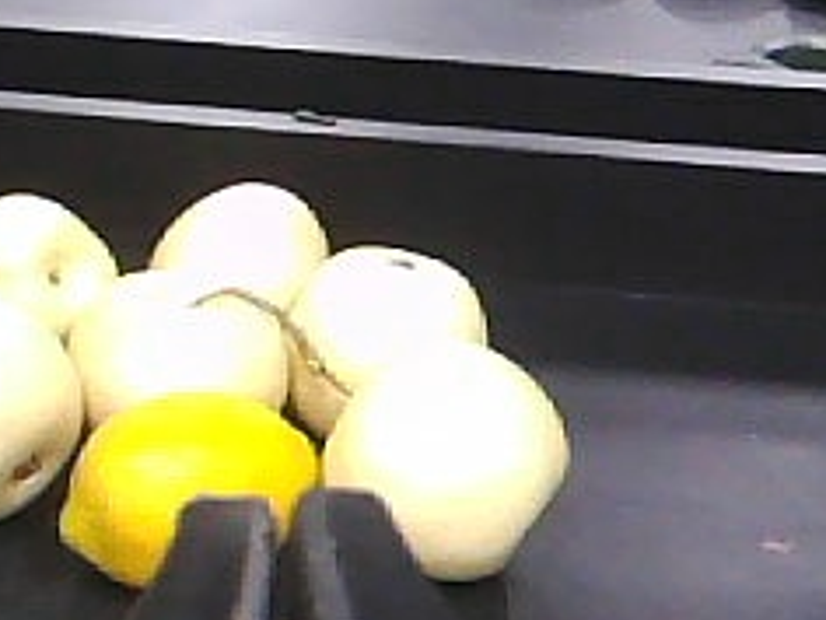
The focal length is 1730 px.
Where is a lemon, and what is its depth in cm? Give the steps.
Location: (183, 446)
Edge pixels: (59, 530), (293, 427)
Apparent size = √((293 − 59)² + (530 − 427)²) = 256 px
True size ≈ 8.6 cm
Distance from the camera = focal length × true size / apparent size = 1730 × 8.6 / 256 = 58.1 cm
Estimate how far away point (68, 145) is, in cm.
82.6
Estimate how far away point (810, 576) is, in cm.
62.4
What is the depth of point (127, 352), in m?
0.636
